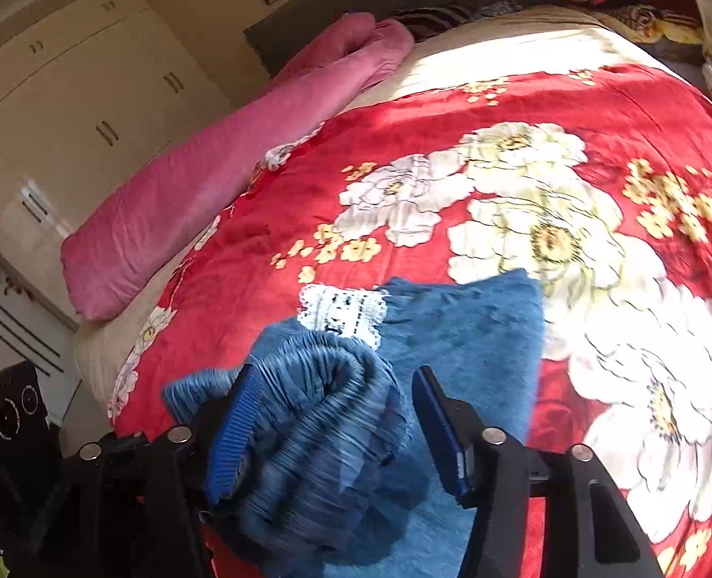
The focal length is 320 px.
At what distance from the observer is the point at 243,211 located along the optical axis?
1.791ft

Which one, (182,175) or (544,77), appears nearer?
(544,77)

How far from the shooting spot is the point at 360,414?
5.13 inches

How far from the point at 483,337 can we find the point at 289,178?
0.46 metres

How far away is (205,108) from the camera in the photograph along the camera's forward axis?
2.30 m

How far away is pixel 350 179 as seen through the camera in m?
0.41

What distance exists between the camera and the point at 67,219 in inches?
58.24

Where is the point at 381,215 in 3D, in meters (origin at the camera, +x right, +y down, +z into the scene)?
(0.027, -0.076, 0.323)

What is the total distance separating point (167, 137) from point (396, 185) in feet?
8.38

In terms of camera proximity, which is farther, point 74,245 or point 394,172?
point 74,245

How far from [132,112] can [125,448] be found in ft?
9.05

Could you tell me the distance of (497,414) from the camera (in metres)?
0.14

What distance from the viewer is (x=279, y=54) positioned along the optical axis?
1.80 meters

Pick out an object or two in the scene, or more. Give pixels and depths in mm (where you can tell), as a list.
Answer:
- pink quilt (214,173): 642 mm
- pants (465,335): 171 mm
- ribbed waistband (318,418): 132 mm
- bed (600,120)

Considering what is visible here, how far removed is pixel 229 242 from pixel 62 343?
2391 millimetres

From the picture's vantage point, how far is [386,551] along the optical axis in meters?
0.12

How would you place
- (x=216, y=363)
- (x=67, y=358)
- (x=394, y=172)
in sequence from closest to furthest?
1. (x=216, y=363)
2. (x=394, y=172)
3. (x=67, y=358)

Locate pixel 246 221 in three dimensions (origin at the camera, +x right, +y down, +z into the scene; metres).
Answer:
(-0.168, -0.105, 0.466)
